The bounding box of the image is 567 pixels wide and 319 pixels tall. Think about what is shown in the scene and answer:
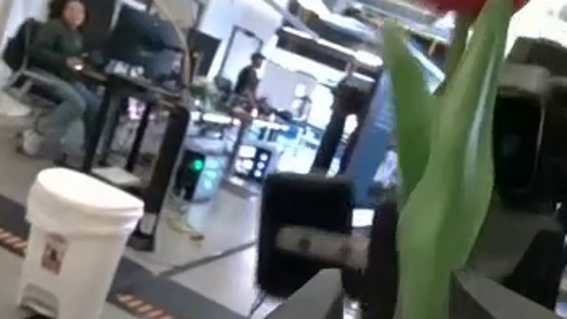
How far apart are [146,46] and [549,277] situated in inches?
174.23

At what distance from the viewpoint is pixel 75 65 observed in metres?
4.460

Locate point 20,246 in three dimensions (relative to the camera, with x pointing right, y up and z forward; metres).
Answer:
(-1.442, -0.493, 3.053)

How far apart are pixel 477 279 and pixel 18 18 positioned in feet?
20.685

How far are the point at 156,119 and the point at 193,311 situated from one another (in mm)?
2189

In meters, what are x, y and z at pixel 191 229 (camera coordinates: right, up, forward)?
(-0.715, -0.562, 4.263)

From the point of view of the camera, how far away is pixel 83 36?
4622 mm

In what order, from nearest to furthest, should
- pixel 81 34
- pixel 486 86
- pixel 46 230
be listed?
1. pixel 486 86
2. pixel 46 230
3. pixel 81 34

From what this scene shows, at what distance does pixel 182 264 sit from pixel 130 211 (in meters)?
1.286

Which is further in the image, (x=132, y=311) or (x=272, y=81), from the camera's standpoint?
(x=272, y=81)

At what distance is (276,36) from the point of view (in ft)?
19.207

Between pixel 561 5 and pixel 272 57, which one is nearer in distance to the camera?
pixel 561 5

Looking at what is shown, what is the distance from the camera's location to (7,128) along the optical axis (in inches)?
210.14

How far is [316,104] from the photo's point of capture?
5.664m

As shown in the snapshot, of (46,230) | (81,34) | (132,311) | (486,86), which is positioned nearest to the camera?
(486,86)

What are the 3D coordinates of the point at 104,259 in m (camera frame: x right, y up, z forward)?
(-0.782, -0.449, 2.394)

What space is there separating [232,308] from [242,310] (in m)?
0.059

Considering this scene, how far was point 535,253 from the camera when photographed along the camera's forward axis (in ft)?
0.565

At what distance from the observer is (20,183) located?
4049 millimetres

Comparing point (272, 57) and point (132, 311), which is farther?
point (272, 57)

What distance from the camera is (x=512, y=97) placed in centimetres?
20.1

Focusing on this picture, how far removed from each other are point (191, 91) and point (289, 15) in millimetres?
1704

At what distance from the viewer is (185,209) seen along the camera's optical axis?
4.720 meters
